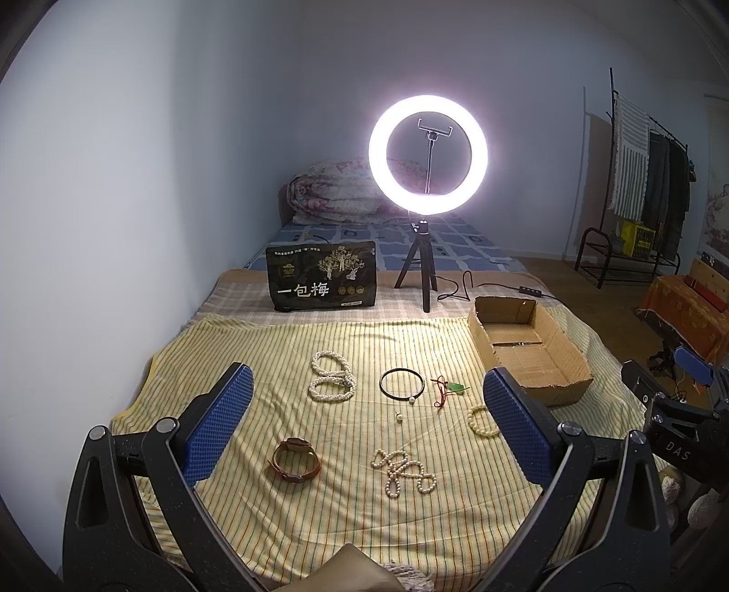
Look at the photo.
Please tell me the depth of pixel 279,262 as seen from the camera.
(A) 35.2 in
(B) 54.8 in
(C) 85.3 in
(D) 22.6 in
(D)
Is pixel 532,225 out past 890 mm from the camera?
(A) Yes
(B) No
(A)
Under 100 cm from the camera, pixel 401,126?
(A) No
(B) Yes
(B)
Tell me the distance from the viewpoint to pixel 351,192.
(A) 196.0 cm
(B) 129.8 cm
(B)
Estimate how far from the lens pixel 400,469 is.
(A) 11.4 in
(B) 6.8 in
(A)
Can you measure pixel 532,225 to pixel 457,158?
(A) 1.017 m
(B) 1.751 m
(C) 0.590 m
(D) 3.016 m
(B)
